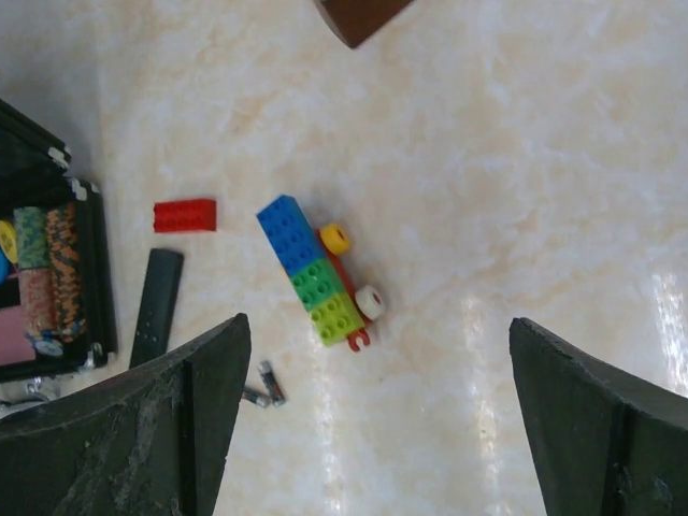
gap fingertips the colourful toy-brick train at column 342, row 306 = 22 centimeters.
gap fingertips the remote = 40 centimeters.
